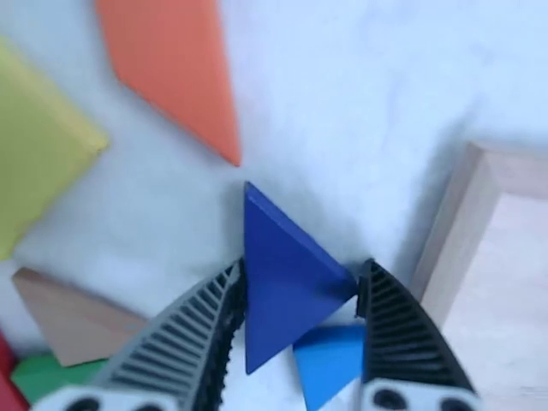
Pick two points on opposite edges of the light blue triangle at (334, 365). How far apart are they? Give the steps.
True span ≈ 2.3 cm
Edge pixels: (325, 326), (340, 391)
Span in pixels = √((340 − 325)² + (391 − 326)²) = 67 px
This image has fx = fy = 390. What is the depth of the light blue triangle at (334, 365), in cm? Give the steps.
Distance from the camera = focal length × true span ÷ span in pixels = 390 × 2.3 ÷ 67 = 13.4 cm
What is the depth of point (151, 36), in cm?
8.3
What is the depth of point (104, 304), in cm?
11.6
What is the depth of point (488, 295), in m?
0.120
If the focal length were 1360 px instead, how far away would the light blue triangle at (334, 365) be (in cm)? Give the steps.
Distance from the camera = focal length × true span ÷ span in pixels = 1360 × 2.3 ÷ 67 = 46.7 cm
